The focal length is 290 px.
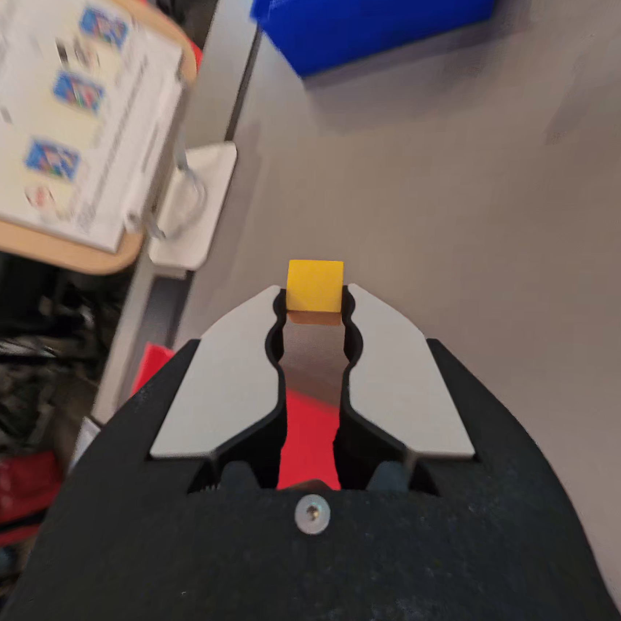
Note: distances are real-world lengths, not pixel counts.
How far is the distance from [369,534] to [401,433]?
0.076ft

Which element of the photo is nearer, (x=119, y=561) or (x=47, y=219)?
(x=119, y=561)

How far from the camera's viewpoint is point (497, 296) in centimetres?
26.3

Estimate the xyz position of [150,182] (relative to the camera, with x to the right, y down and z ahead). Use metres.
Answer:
(-0.195, -0.156, 0.366)

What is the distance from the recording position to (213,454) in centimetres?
6.2

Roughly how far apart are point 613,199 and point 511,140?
0.10m

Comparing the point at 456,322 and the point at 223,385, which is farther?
the point at 456,322

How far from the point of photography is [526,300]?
25.1 centimetres

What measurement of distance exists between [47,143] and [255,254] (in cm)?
25.8

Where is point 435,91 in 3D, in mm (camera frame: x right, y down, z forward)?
(146, -255, 339)

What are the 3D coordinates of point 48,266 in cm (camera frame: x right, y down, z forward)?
(-120.6, -19.9, 138.8)

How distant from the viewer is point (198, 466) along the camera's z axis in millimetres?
61

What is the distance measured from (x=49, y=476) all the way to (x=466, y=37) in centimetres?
259.1

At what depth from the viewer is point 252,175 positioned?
0.47 m

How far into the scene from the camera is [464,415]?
69 mm

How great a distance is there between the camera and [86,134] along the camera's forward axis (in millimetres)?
352

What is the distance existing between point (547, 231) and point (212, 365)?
304mm

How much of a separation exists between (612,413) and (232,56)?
2.529ft

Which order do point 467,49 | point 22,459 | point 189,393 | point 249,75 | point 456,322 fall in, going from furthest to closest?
point 22,459, point 249,75, point 467,49, point 456,322, point 189,393

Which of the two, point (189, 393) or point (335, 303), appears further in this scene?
point (335, 303)

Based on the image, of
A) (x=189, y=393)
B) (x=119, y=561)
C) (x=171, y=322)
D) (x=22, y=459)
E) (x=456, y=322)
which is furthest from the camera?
(x=22, y=459)

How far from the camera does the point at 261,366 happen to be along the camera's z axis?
8.3 cm

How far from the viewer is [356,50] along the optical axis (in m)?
0.40
